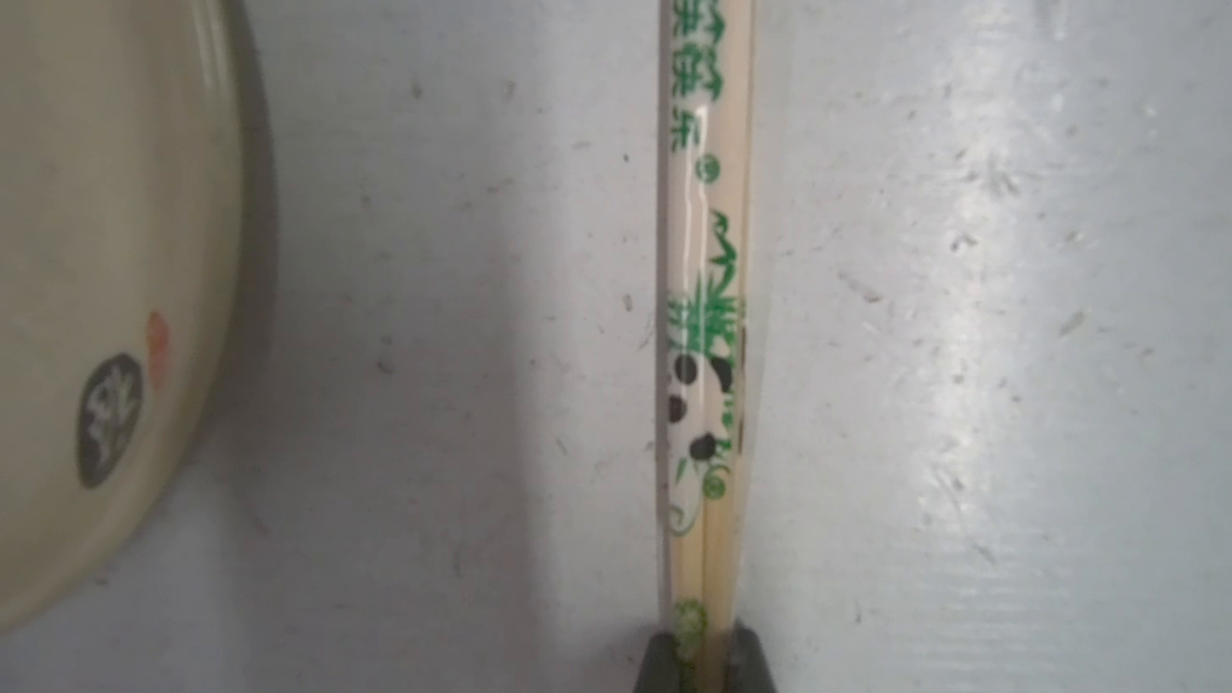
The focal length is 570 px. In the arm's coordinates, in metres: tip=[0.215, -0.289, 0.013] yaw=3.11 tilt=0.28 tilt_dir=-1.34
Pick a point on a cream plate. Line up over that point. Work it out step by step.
Cream plate: pixel (25, 103)
Where the gripper would land: (676, 650)
Gap right in the picture ≈ -0.090 m
Gap up in the picture ≈ 0.082 m
Picture right, in the arm's axes = (cos(yaw), sin(yaw)) = (cos(3.11), sin(3.11)) = (-1.000, 0.032)
Picture up, in the arm's axes = (-sin(yaw), cos(yaw)) = (-0.032, -1.000)
Move = gap right × picture right + gap up × picture up = -0.090 × (-1.000, 0.032) + 0.082 × (-0.032, -1.000) = (0.087, -0.085) m
Goal = tip + move = (0.215, -0.289) + (0.087, -0.085) = (0.302, -0.374) m
Length of the move = √(0.087² + (-0.085)²) = 0.122 m
Lined up before moving (within 0.02 m)? 0.122 ≥ 0.02, so no
